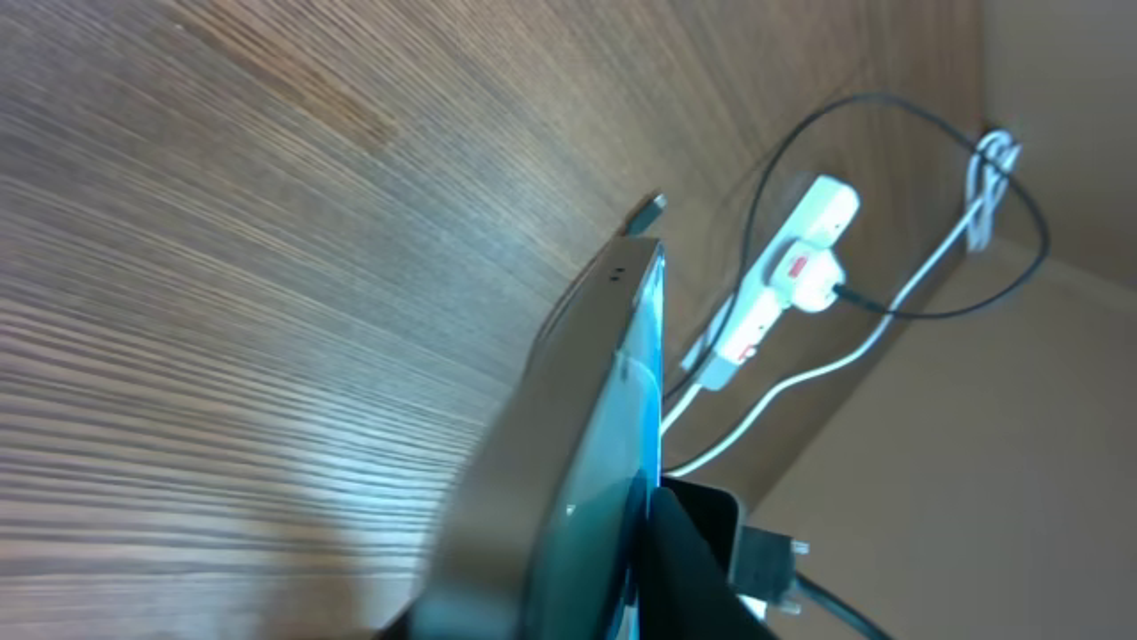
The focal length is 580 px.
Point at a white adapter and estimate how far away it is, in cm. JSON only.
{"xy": [787, 281], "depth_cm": 45.8}
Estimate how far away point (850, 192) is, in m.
0.474
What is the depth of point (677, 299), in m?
0.456
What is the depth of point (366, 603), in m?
0.436
